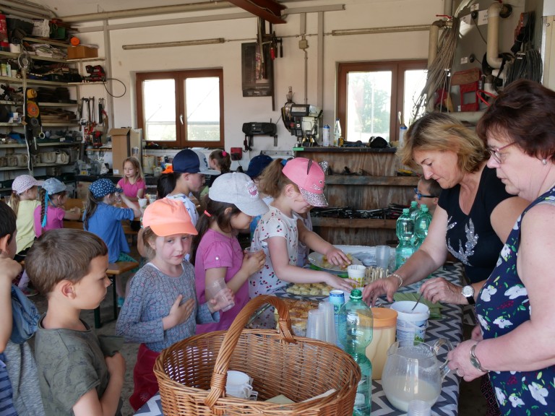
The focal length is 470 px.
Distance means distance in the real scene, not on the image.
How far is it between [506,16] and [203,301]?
382 centimetres

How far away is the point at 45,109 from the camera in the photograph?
8.22 m

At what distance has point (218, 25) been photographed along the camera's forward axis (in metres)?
7.50

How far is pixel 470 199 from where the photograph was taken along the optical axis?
1.91 m

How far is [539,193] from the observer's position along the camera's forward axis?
1174 mm

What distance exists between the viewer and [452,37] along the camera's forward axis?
539 centimetres

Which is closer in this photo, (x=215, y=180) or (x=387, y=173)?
(x=215, y=180)

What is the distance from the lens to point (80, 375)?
1.28m

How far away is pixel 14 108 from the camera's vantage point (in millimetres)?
7887

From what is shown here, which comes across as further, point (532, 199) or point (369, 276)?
point (369, 276)

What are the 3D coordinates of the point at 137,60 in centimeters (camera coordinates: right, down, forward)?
(-239, -253, 805)

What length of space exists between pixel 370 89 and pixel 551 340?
651 centimetres

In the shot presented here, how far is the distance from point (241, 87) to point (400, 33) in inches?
99.6

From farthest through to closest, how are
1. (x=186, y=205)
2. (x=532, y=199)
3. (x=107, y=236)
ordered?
(x=107, y=236), (x=186, y=205), (x=532, y=199)

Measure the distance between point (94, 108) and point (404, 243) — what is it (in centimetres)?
723

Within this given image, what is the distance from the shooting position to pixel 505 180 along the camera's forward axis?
49.6 inches

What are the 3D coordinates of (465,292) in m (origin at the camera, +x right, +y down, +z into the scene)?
(0.70, 0.31, 1.75)

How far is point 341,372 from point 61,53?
8.77 meters

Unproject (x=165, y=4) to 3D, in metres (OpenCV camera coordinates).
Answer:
(-1.78, -3.25, 7.52)

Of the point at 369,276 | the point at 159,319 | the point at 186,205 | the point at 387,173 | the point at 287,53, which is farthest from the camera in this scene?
the point at 287,53

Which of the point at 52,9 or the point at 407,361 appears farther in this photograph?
the point at 52,9

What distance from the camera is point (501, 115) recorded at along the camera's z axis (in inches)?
47.8

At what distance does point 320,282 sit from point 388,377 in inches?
34.8
